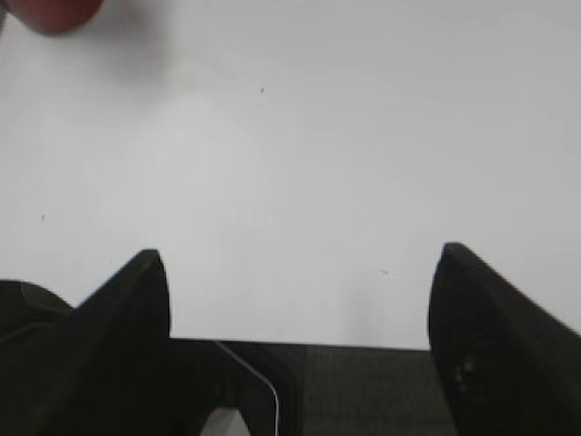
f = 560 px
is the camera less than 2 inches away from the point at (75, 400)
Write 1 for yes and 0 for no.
0
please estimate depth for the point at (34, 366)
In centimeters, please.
Its depth is about 8.0 centimeters.
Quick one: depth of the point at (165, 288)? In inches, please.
Depth: 4.7 inches.
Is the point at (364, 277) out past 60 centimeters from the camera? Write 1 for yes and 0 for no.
0
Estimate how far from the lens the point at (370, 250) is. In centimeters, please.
The camera is 28.7 centimeters from the point at (370, 250).
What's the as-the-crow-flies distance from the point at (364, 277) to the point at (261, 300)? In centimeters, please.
Just about 5.3 centimeters.
